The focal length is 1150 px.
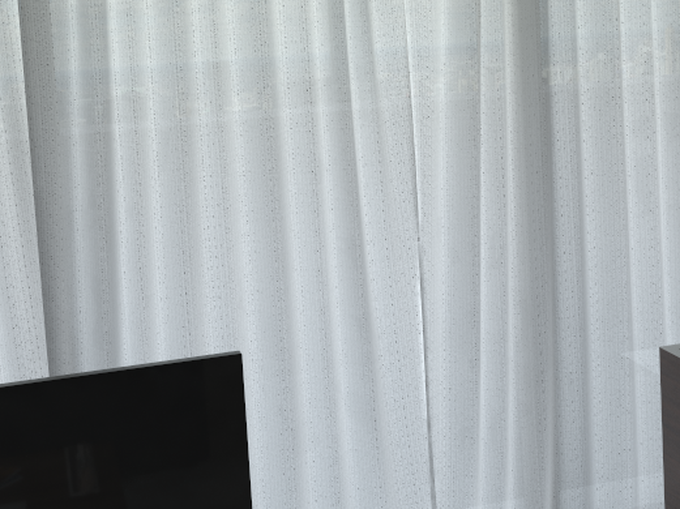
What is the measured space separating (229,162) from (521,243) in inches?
38.1

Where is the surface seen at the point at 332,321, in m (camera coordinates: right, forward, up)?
(-0.02, 3.48, -0.20)

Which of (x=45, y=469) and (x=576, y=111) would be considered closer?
(x=45, y=469)

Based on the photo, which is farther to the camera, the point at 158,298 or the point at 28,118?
the point at 158,298

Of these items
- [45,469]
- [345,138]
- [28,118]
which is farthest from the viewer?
[345,138]

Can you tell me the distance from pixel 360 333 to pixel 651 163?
107cm

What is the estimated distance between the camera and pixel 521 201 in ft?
11.8

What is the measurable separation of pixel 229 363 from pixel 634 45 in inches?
83.2

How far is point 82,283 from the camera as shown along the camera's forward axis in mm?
3272

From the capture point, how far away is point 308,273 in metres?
3.44

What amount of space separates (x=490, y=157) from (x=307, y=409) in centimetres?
94

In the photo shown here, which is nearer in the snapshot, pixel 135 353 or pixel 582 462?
pixel 135 353

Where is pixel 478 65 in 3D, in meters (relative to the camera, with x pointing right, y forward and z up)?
(0.41, 3.37, 0.55)

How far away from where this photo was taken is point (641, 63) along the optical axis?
3.59m

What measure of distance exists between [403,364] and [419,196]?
51cm

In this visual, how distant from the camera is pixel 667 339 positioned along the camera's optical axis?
3839 millimetres

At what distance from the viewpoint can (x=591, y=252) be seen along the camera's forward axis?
146 inches

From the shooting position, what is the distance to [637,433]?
12.7 feet

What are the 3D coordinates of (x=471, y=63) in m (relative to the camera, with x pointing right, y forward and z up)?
(0.39, 3.37, 0.56)

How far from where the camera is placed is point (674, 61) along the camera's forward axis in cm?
360

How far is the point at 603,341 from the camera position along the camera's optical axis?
3.77 m

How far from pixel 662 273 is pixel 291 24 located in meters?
1.45

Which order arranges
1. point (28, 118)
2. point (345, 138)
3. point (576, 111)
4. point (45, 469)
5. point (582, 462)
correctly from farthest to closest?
point (582, 462)
point (576, 111)
point (345, 138)
point (28, 118)
point (45, 469)
